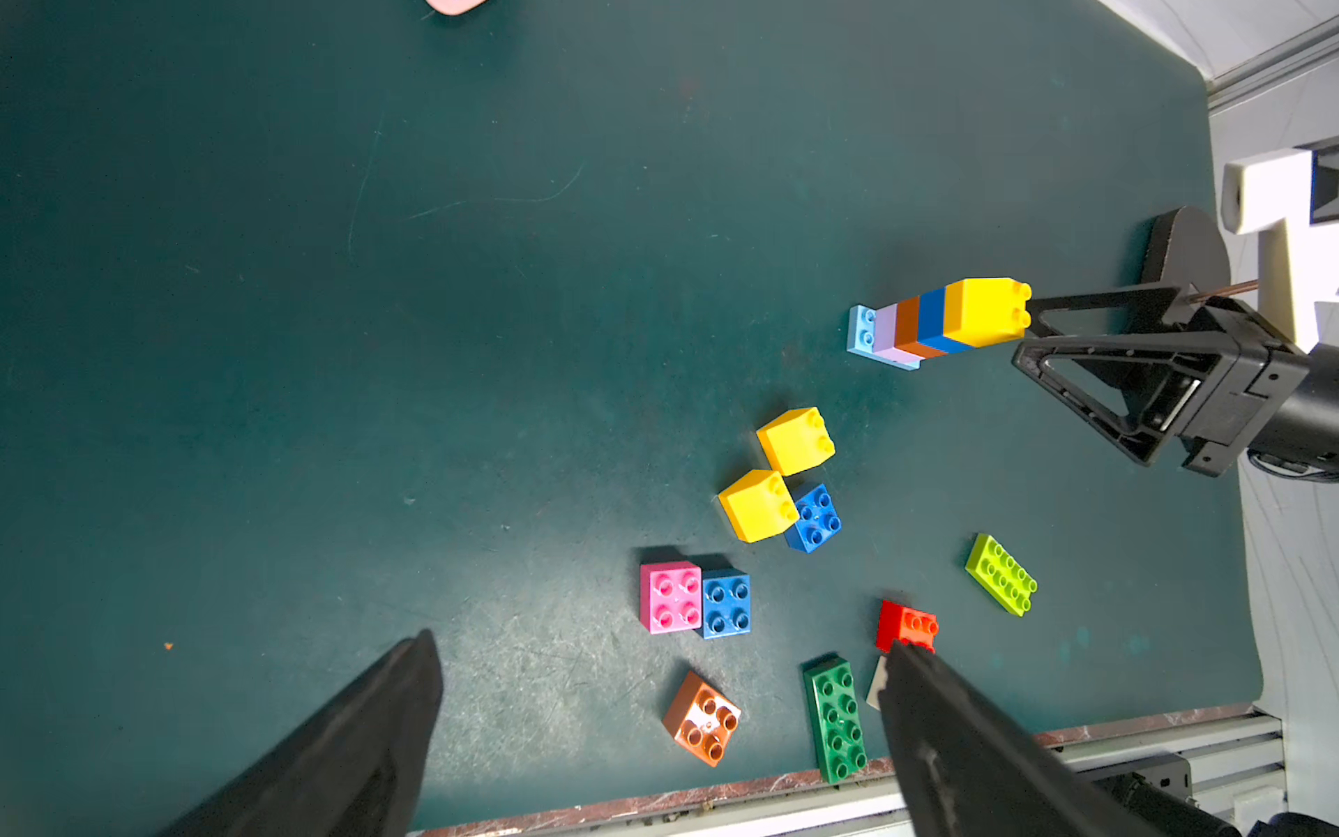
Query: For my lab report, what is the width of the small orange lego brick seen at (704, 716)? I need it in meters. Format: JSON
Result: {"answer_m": 0.038}
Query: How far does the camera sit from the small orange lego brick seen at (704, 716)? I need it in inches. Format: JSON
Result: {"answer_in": 10.4}
